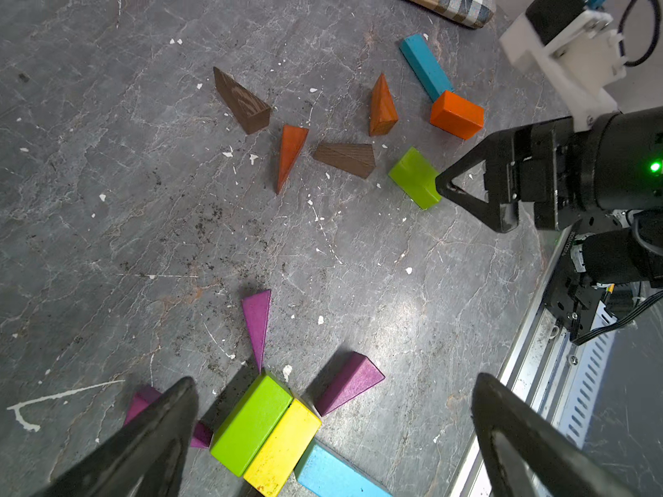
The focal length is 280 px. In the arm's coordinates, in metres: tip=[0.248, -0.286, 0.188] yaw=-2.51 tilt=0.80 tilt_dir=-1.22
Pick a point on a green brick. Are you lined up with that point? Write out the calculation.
Green brick: pixel (243, 432)
Where the gripper would land if lowered straight down: (284, 353)
Gap right in the picture ≈ -0.031 m
Gap up in the picture ≈ -0.049 m
Picture right, in the arm's axes = (cos(yaw), sin(yaw)) = (cos(-2.51), sin(-2.51)) = (-0.807, -0.590)
Picture up, in the arm's axes = (-sin(yaw), cos(yaw)) = (0.590, -0.807)
Move = gap right · picture right + gap up · picture up = -0.031 · (-0.807, -0.590) + (-0.049) · (0.590, -0.807) = (-0.004, 0.058) m
Target = tip + move = (0.248, -0.286) + (-0.004, 0.058) = (0.244, -0.228) m
Length of the move = √((-0.004)² + 0.058²) = 0.058 m
Lined up (within 0.02 m)? 0.058 ≥ 0.02, so no
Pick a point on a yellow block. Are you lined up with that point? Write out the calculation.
Yellow block: pixel (282, 451)
Where the gripper would land if lowered straight down: (284, 353)
Gap right in the picture ≈ -0.001 m
Gap up in the picture ≈ -0.064 m
Picture right, in the arm's axes = (cos(yaw), sin(yaw)) = (cos(-2.51), sin(-2.51)) = (-0.807, -0.590)
Picture up, in the arm's axes = (-sin(yaw), cos(yaw)) = (0.590, -0.807)
Move = gap right · picture right + gap up · picture up = -0.001 · (-0.807, -0.590) + (-0.064) · (0.590, -0.807) = (-0.037, 0.052) m
Target = tip + move = (0.248, -0.286) + (-0.037, 0.052) = (0.211, -0.234) m
Length of the move = √((-0.037)² + 0.052²) = 0.064 m
Lined up (within 0.02 m)? 0.064 ≥ 0.02, so no
